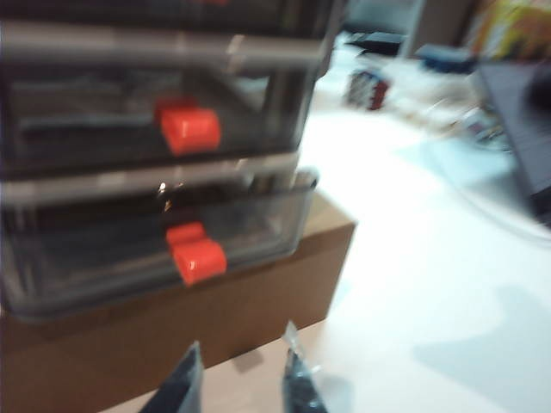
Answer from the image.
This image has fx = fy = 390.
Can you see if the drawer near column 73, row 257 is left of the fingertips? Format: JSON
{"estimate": true}
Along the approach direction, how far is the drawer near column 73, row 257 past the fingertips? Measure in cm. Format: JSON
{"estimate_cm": 6}
